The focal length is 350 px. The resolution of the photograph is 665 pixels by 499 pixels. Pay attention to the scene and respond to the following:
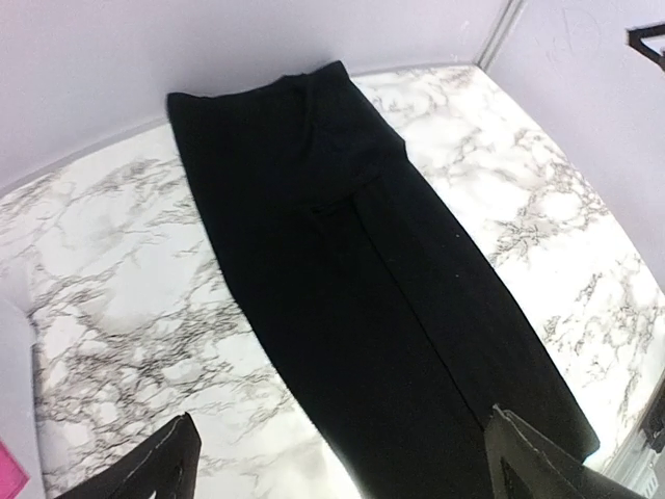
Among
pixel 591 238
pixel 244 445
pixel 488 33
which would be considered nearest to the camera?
pixel 244 445

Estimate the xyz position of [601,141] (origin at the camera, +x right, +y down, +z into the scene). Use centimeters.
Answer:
(52.3, -22.9, 54.0)

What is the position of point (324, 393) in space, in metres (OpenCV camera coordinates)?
(-0.013, 0.126, 0.306)

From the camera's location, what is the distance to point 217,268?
1.147ft

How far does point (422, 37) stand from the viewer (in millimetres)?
568

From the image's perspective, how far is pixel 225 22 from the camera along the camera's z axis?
14.86 inches

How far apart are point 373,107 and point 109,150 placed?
0.391 metres

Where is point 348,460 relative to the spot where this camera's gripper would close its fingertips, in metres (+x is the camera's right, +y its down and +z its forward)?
(0.008, 0.131, 0.189)

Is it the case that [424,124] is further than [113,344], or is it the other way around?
[424,124]

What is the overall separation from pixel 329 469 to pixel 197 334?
178 millimetres

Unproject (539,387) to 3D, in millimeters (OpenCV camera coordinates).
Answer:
(232, 151, 341)

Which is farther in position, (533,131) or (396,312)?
(533,131)

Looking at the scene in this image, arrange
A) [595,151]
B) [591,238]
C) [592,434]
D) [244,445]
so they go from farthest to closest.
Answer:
[595,151], [591,238], [592,434], [244,445]

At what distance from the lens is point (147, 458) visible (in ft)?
0.215

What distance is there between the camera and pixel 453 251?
404mm

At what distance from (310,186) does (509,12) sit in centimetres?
62.4

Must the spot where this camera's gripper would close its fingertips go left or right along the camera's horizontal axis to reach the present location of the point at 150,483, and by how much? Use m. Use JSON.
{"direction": "left", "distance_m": 0.047}

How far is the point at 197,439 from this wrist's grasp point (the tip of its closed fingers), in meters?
0.047

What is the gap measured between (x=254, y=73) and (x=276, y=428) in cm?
47.8

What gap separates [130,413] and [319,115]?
1.403ft

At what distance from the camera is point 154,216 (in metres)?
0.364

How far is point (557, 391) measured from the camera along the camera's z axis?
34.2 cm

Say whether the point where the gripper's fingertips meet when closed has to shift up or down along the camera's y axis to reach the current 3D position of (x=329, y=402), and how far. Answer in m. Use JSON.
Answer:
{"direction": "down", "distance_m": 0.081}

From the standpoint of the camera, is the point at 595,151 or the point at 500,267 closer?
the point at 500,267

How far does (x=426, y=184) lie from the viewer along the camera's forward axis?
17.54 inches

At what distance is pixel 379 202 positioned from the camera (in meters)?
0.412

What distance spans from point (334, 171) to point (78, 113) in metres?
0.364
